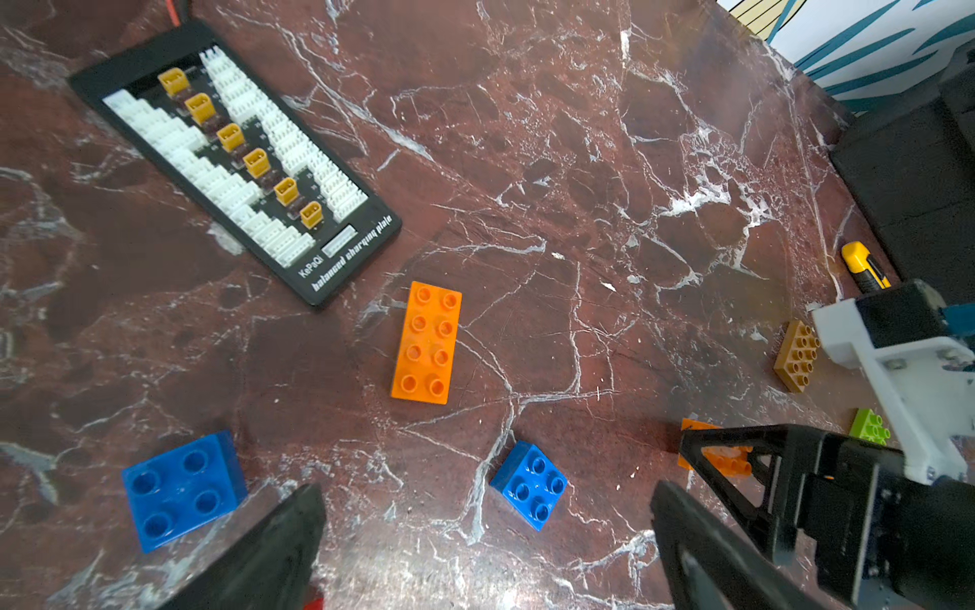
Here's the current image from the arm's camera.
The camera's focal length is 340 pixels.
Question: Is the orange oblong brick at (x=426, y=343)'s width under 20 millimetres? True or false?
Answer: false

Question: At what distance from the camera does the black charging board at (x=232, y=163) appear?
Answer: It's roughly 172 millimetres from the lens.

Question: The blue brick at (x=182, y=489) and the orange oblong brick at (x=426, y=343): which one is nearer to the camera?
Answer: Closer: the blue brick

